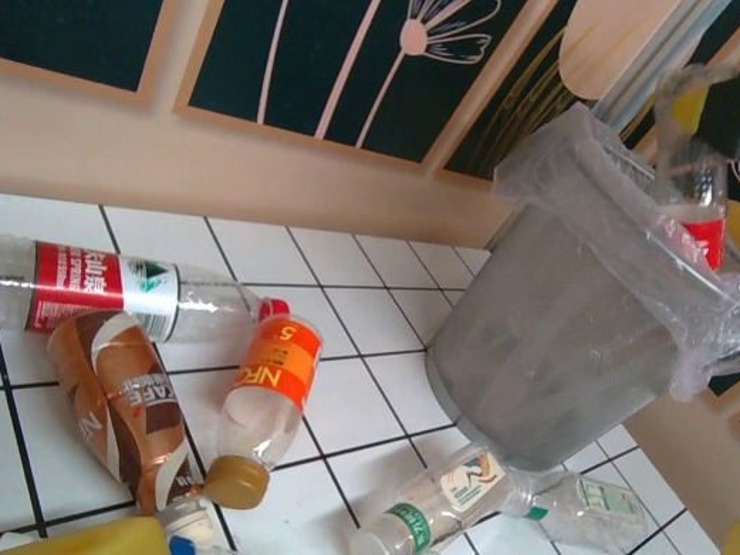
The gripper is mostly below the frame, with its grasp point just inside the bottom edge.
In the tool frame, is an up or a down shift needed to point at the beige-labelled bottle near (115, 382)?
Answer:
Down
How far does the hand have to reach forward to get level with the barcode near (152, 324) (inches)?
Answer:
About 12.0 inches
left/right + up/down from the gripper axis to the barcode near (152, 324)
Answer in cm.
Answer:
Left 21.2 centimetres; down 9.9 centimetres
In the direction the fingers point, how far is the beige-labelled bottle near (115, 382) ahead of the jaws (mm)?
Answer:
About 228 millimetres
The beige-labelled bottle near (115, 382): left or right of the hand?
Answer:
Left
